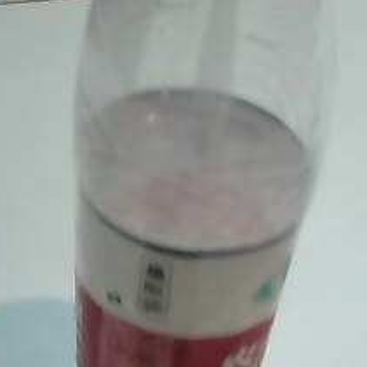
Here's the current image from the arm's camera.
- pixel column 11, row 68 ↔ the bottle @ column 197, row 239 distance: 28.0 centimetres.
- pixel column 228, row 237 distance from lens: 18.7 centimetres.
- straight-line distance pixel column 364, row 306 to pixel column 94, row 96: 20.3 centimetres.
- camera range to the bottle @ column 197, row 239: 18.6 centimetres.
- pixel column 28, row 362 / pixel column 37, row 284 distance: 3.8 centimetres.
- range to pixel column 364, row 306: 34.2 centimetres.
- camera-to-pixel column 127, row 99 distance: 17.4 centimetres.
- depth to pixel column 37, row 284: 33.6 centimetres.
